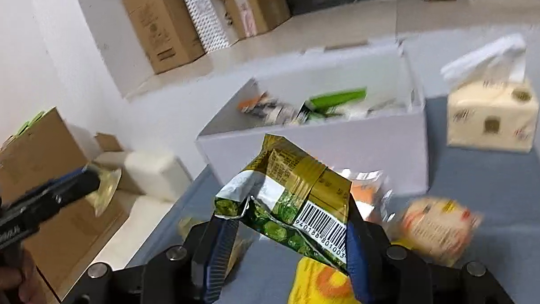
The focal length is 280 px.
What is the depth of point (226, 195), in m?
0.099
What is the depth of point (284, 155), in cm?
11.8
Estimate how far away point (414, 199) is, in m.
0.298
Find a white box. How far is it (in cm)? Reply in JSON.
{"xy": [390, 142], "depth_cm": 27.4}
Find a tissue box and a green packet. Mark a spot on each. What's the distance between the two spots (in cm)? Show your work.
Tissue box: at (489, 116), depth ≈ 28.1 cm
Green packet: at (288, 196), depth ≈ 10.5 cm
Offset in the image plane ≈ 26.5 cm
Depth offset = 28.1 - 10.5 = 17.6 cm
Distance = sqrt(offset in the image plane^2 + depth offset^2) = sqrt(26.5^2 + 17.6^2) = 31.8 cm
